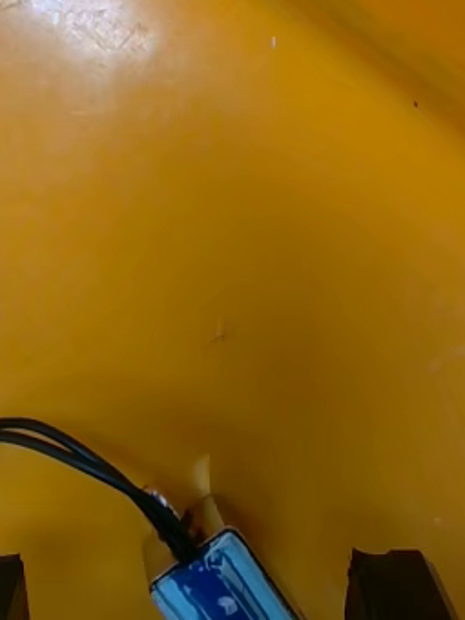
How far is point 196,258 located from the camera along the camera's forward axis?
4.36 inches

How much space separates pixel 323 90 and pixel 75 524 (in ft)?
0.259

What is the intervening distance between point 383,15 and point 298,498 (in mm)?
78

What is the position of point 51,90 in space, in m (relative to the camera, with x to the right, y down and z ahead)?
(-0.027, -0.033, 0.103)

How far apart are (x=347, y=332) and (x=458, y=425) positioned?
0.082ft

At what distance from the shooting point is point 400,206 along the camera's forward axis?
113mm

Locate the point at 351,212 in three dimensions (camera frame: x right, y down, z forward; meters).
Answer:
(0.018, -0.015, 0.113)

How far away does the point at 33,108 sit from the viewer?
0.103 metres

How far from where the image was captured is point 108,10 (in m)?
0.101

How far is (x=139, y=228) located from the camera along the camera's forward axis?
4.28 inches

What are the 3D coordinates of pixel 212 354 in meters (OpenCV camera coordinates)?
(-0.003, 0.007, 0.114)

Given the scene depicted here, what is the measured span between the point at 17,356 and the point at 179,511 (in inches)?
1.42

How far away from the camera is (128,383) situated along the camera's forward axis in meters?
0.114

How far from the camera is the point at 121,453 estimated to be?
0.116 metres

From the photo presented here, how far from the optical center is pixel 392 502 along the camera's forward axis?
0.124 metres

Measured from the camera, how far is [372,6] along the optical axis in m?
0.106

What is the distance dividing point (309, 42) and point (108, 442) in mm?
69
